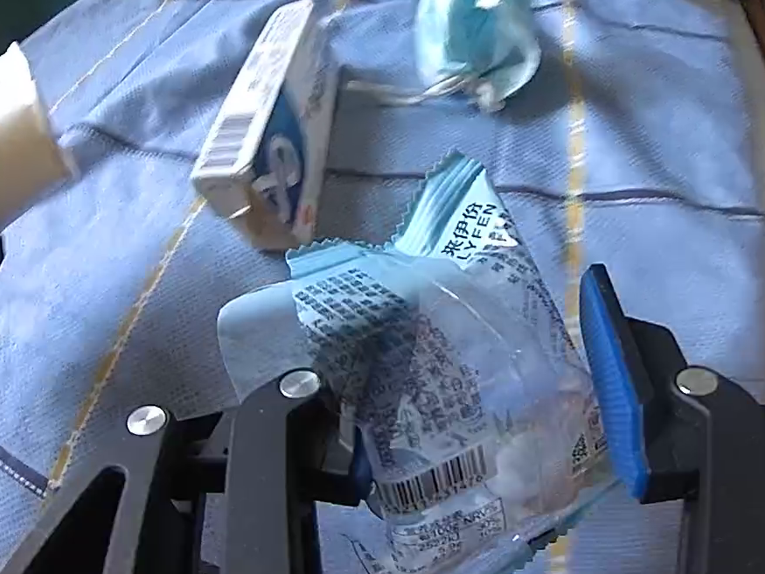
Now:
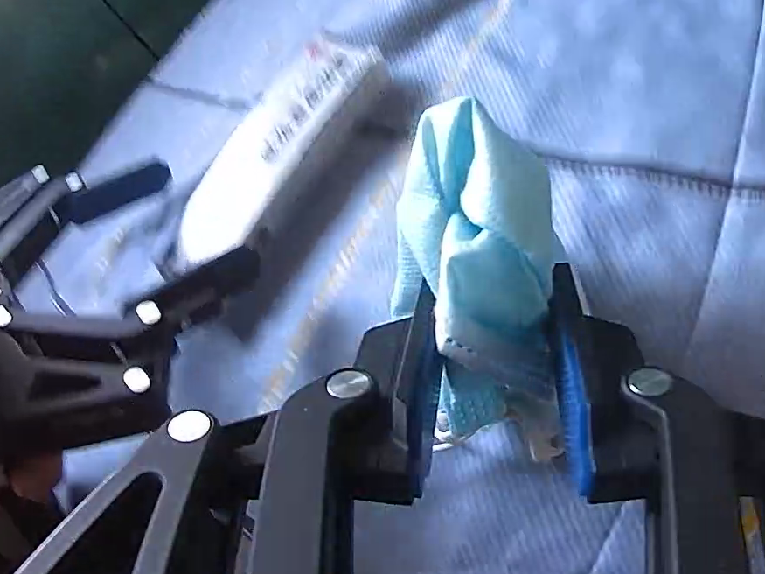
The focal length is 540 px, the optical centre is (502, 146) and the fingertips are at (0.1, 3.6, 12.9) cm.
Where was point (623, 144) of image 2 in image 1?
[402, 163]
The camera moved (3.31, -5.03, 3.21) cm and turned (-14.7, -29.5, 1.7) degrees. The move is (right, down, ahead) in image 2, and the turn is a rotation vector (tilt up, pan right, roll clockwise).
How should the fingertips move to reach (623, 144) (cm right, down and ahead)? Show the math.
Same point in image 1: (402, 163)
Lens distortion: small
Corrected for the turn = (402, 163) rotated by (14.7, 29.5, -1.7) degrees = (689, 16)
Parallax in y = 16 − 144 = -128 px
Pixels from centre = 16 − 146 = -130 px
Depth = (focal length × move down − pixels from centre × move ahead) ÷ parallax = (540 × (-5.03) − (-130) × 3.21) ÷ (-128) = (-2716.2 − (-417.3)) ÷ (-128) = -2298.9 ÷ (-128) = 18.0 cm
Right of the camera = (x − centre x) × depth ÷ focal length = (623 − 502) × 18.0 ÷ 540 = 4.0 cm
Down from the camera = (y − centre y) × depth ÷ focal length = (144 − 146) × 18.0 ÷ 540 = -0.1 cm
From the fingertips = (right, down, depth) − fingertips = (4.0, -0.1, 18.0) − (0.1, 3.6, 12.9) = (3.9, -3.7, 5.1) cm
Between the fingers? no
